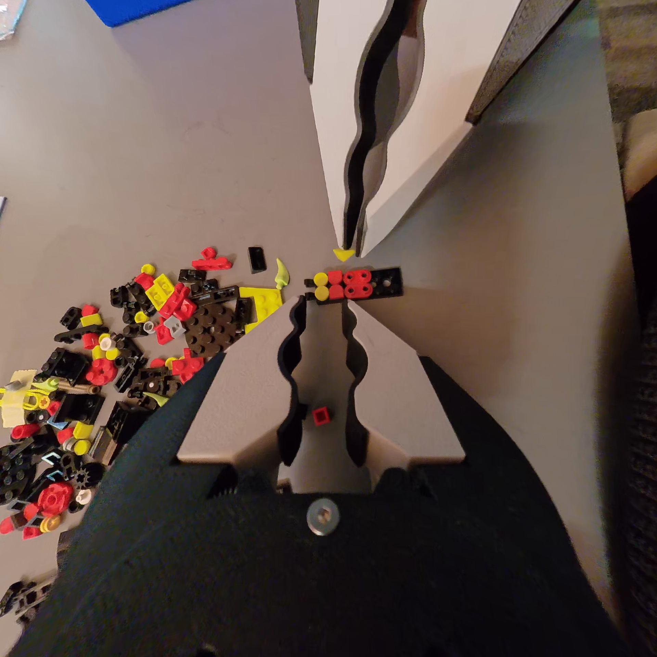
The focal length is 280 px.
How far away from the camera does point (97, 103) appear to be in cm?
22.0

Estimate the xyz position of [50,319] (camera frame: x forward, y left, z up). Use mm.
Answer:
(181, 183, 6)

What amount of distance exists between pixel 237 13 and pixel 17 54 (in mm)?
205

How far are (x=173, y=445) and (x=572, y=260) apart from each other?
0.197 m

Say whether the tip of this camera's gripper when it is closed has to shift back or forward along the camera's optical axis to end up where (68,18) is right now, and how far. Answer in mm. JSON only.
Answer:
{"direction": "forward", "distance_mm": 95}

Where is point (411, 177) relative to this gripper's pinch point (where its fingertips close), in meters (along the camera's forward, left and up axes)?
(-0.050, -0.031, 0.042)

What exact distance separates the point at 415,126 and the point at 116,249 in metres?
0.198

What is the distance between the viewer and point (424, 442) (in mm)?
67

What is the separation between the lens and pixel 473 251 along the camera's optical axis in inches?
6.12

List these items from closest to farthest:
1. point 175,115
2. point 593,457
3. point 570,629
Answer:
point 570,629
point 593,457
point 175,115

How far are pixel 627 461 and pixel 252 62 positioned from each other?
13.17 inches

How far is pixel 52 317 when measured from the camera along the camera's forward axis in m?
0.181

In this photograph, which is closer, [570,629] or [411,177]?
[570,629]

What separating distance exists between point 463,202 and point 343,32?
0.105 metres

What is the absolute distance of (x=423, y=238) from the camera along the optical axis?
161 millimetres

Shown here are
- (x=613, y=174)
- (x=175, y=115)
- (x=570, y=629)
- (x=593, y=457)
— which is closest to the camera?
(x=570, y=629)

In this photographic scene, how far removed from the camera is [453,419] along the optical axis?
0.073m

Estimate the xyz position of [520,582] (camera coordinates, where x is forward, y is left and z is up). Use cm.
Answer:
(4.3, -3.0, -3.9)

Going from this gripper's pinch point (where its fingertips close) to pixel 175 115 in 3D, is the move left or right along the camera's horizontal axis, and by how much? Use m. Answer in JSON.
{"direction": "left", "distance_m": 0.115}

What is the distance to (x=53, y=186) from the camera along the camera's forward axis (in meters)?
0.206

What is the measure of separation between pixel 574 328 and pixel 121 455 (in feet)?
0.628

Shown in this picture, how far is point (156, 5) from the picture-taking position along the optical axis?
22.9 cm

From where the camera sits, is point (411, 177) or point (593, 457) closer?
point (411, 177)

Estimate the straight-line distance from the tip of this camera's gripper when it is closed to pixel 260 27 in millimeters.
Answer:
234

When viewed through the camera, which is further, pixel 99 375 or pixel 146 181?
pixel 146 181

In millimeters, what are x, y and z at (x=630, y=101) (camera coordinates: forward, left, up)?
(905, -993, 747)

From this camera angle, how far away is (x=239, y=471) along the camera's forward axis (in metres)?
0.063
